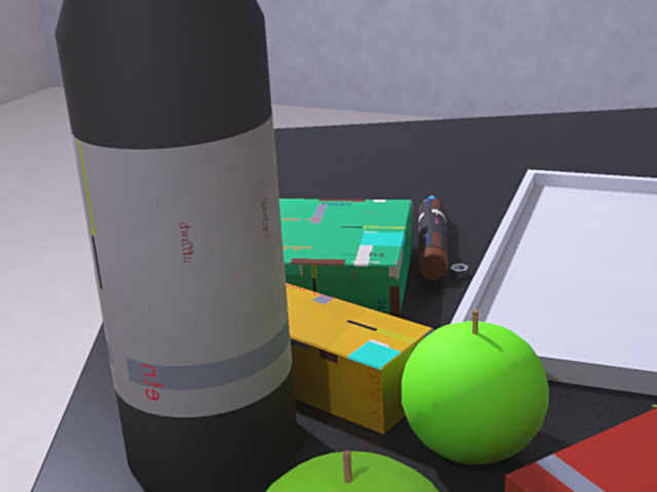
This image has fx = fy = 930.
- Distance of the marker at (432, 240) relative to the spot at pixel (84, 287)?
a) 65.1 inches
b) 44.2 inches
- a
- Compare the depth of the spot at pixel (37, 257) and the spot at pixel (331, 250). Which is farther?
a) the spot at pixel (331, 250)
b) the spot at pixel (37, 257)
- b
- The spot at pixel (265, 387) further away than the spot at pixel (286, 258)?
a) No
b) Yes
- a
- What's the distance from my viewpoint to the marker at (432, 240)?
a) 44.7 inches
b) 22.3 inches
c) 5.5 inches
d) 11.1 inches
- b
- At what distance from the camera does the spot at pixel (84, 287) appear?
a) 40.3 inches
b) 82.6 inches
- b
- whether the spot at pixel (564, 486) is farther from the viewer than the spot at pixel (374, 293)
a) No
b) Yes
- a
